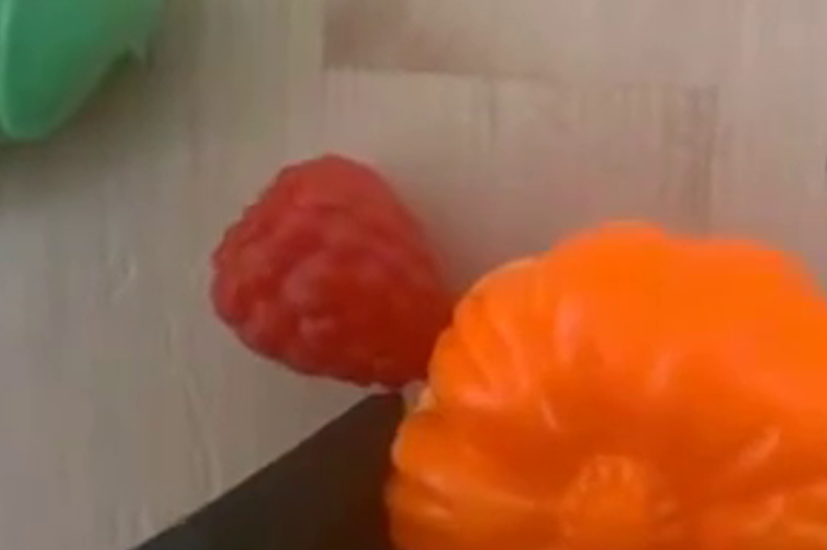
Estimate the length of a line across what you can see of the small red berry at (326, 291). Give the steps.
Actual size ~ 2.4 cm
Opposite edges: (293, 370), (378, 171)
Apparent size = sqrt((378 - 293)**2 + (370 - 171)**2) = 216 px
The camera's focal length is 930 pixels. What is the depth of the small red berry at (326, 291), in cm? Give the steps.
Depth = focal length * actual size / apparent size = 930 * 2.4 / 216 = 10.3 cm
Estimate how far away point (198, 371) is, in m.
0.12
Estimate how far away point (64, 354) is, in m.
0.12
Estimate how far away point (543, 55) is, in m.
0.11
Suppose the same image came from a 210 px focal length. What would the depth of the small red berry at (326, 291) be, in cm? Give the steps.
Depth = focal length * actual size / apparent size = 210 * 2.4 / 216 = 2.3 cm
